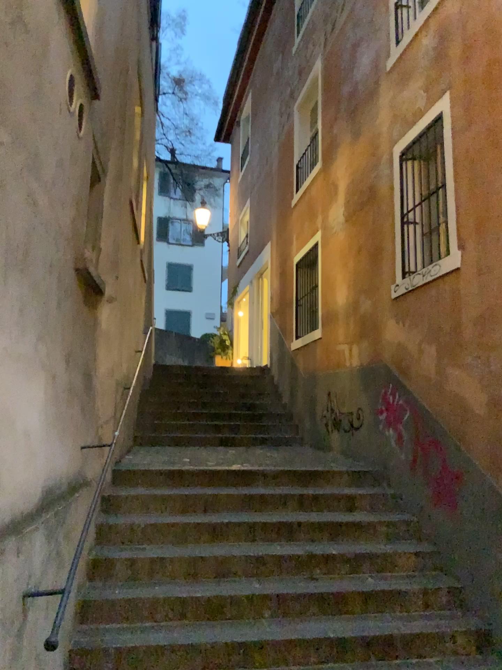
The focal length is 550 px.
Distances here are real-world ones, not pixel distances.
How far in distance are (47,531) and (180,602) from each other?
125 cm

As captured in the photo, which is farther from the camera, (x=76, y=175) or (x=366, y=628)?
(x=76, y=175)

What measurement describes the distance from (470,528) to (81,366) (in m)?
2.97

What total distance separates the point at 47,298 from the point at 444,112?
334 cm

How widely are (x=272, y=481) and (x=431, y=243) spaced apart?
2383 millimetres

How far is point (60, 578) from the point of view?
2.71 metres

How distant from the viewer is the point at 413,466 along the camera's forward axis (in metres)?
4.54

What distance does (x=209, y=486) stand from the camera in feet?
14.9

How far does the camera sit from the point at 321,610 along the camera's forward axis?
11.7ft

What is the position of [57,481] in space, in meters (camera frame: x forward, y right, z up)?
(3.06, -1.06, -0.85)

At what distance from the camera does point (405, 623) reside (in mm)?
3441

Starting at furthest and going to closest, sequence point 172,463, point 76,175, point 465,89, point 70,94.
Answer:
point 172,463, point 465,89, point 76,175, point 70,94

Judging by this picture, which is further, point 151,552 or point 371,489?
point 371,489

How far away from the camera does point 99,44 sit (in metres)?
3.68

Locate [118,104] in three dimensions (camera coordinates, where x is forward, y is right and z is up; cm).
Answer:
(453, -109, 183)

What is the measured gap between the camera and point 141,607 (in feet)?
11.2

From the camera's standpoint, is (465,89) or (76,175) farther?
(465,89)

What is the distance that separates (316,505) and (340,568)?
2.13ft

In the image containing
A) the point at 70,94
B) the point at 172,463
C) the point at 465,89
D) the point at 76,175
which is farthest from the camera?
the point at 172,463

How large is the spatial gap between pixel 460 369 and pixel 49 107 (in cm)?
315

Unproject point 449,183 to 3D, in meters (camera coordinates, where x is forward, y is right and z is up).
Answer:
(4.26, 1.54, 1.11)

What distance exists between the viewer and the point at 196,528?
404 cm

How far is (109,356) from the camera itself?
15.9 feet
